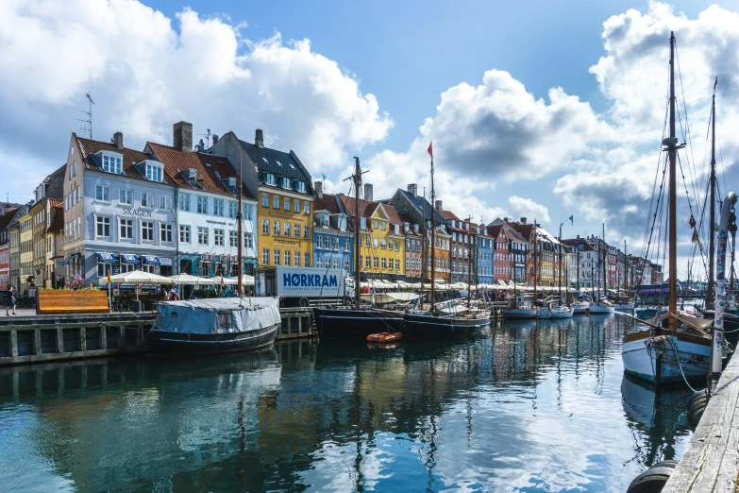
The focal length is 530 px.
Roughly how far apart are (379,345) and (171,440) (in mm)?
25648

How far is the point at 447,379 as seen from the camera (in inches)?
1048

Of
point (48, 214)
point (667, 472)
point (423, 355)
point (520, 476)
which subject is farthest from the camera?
point (48, 214)

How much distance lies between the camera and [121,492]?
1212 centimetres

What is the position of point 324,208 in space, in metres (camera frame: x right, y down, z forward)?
(-6.04, -5.10, 71.19)

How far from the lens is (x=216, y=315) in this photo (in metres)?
33.6

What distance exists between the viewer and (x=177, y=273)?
2003 inches

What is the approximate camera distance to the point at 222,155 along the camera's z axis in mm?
62438

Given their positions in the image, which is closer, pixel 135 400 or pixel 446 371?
pixel 135 400

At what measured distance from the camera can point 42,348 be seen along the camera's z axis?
30938 mm

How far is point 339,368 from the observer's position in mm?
29359

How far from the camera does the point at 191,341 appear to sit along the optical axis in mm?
32344

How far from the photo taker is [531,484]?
12.6 meters

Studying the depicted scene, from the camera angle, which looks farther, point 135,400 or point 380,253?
point 380,253

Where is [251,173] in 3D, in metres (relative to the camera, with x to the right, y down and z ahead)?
(-13.20, -8.18, 59.69)

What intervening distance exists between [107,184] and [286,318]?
19.7 m

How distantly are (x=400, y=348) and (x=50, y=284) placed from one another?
35471mm

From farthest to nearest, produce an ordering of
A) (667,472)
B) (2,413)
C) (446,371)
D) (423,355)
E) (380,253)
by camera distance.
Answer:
1. (380,253)
2. (423,355)
3. (446,371)
4. (2,413)
5. (667,472)

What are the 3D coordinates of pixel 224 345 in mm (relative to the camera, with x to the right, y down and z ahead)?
(-9237, 6268, 33906)

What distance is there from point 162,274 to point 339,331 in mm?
19042

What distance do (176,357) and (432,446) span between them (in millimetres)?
21976

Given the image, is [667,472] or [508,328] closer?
[667,472]

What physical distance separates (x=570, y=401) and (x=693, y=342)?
5.54 metres
